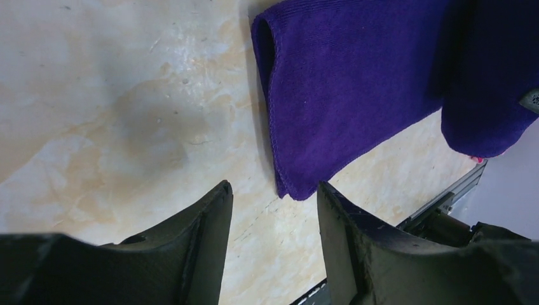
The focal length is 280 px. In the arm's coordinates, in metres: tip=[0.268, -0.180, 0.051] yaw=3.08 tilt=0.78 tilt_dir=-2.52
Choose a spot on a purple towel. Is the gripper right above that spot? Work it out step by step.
Purple towel: at (358, 58)
Where the gripper would land: (233, 160)
Error right in the image: about 0.108 m
Error up in the image: about 0.060 m
Image right, in the arm's axes = (cos(yaw), sin(yaw)) = (cos(3.08), sin(3.08)) = (-0.998, 0.062)
Image up, in the arm's axes = (-sin(yaw), cos(yaw)) = (-0.062, -0.998)
Move = error right * image right + error up * image up = 0.108 * (-0.998, 0.062) + 0.060 * (-0.062, -0.998) = (-0.112, -0.053) m
New position = tip + move = (0.268, -0.180) + (-0.112, -0.053) = (0.156, -0.233) m
Length of the move = sqrt((-0.112)^2 + (-0.053)^2) = 0.124 m
Lined up (within 0.02 m)? 0.124 >= 0.02, so no
